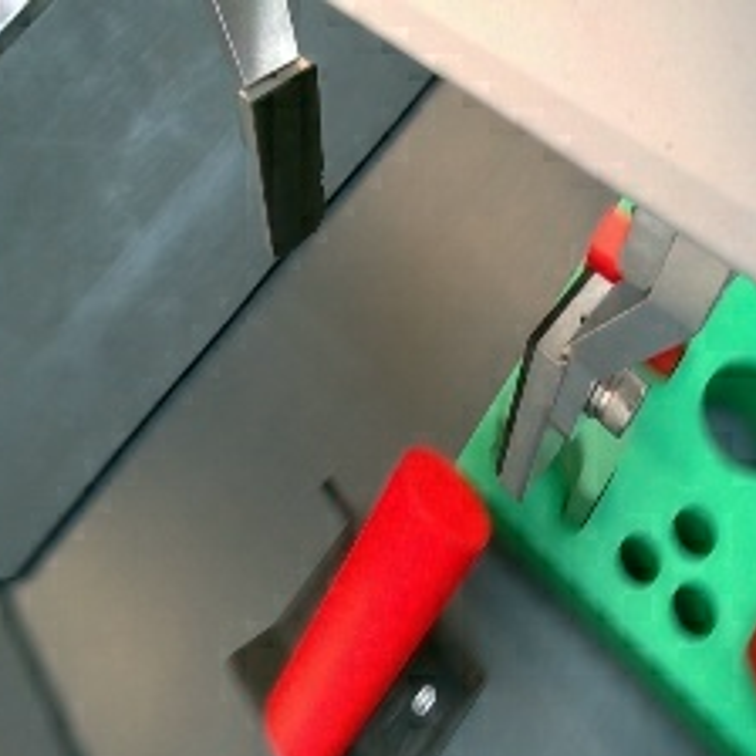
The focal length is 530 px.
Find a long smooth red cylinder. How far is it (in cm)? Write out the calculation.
Location: (426, 528)
Edges: (327, 588), (414, 646)
Size in the image = sqrt((414 - 327)**2 + (646 - 588)**2) = 105 px
Real size ~ 4.9 cm
Depth = focal length * real size / size in the image = 530 * 4.9 / 105 = 24.7 cm
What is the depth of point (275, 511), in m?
0.387
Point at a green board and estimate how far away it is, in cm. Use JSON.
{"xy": [703, 521], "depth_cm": 28.9}
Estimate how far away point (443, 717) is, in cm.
32.2
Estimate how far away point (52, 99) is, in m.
0.372
